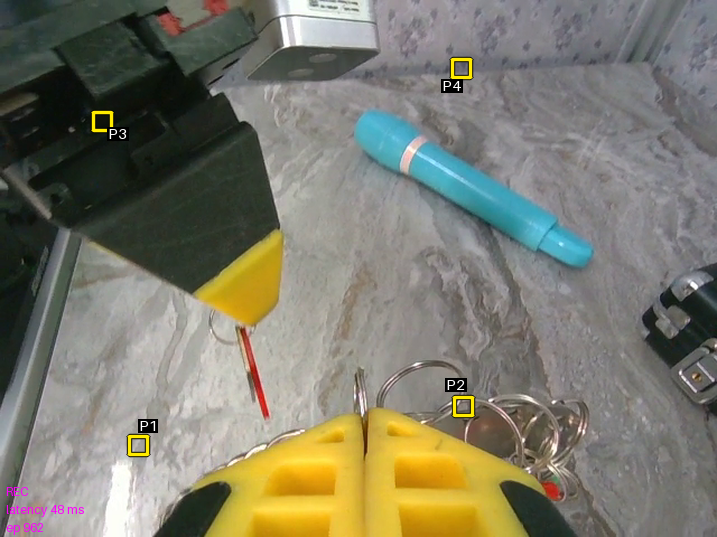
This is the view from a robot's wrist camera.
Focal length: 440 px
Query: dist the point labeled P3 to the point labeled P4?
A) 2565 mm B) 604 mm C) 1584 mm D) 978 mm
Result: B
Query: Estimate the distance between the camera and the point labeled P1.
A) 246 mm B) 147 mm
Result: A
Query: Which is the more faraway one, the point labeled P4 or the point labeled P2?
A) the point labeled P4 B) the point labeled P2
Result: A
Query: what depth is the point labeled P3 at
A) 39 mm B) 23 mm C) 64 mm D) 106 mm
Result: D
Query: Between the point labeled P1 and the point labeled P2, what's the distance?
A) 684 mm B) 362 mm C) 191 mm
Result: C
